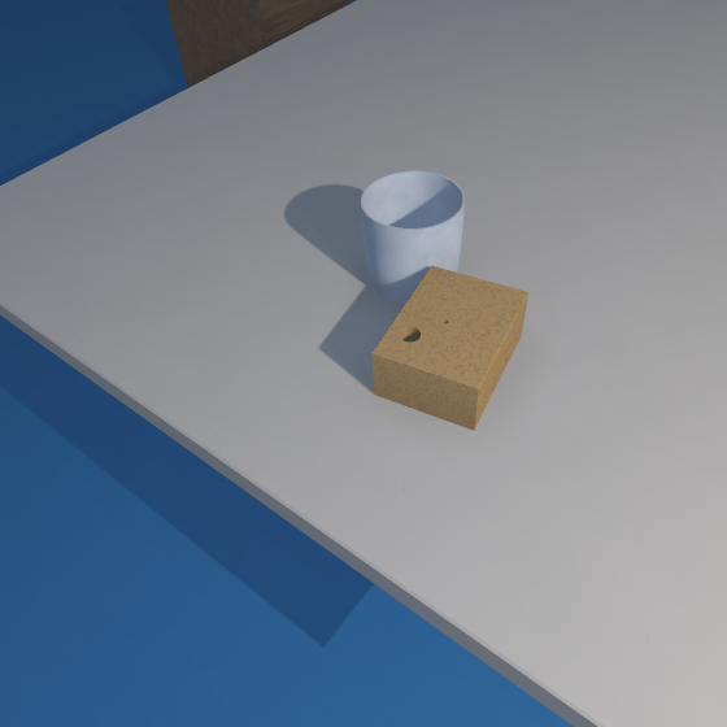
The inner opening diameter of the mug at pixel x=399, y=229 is 9.4 cm.
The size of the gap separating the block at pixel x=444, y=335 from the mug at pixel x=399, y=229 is 0.5 cm.
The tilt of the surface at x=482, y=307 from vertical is 90°.
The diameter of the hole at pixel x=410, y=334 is 1.8 cm.
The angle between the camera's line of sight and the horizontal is 47°.
